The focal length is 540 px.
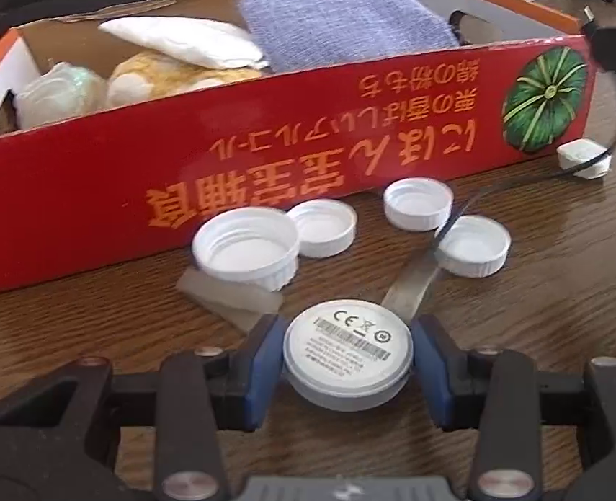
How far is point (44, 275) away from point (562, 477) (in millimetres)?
208

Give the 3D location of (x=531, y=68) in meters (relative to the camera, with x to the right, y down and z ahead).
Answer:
(0.106, -0.086, 0.230)

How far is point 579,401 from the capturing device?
0.09 metres

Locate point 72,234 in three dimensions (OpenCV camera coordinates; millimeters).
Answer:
(-96, -5, 205)

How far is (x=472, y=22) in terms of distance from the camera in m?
0.34

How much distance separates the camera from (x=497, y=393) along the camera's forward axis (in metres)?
0.09

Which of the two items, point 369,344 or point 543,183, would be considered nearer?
point 369,344

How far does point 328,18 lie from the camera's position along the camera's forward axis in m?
0.27

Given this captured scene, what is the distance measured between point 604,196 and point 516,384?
0.20m

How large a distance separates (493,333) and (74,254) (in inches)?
6.61

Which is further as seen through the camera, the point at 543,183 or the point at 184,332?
the point at 543,183

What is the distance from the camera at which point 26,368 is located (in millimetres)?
179

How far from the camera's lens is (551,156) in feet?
0.90

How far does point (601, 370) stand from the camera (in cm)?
8.7

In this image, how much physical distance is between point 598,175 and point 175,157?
0.671ft

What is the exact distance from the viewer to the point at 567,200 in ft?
0.79

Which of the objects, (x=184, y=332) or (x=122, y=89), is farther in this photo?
(x=122, y=89)

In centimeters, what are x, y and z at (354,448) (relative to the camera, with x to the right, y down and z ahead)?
(1.3, 5.8, 15.1)

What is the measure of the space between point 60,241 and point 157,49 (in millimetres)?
114

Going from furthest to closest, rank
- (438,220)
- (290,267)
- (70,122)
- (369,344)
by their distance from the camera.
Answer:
(438,220)
(290,267)
(70,122)
(369,344)

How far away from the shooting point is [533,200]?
24.3 centimetres

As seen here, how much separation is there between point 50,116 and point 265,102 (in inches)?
5.43

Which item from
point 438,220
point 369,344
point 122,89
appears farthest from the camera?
point 122,89
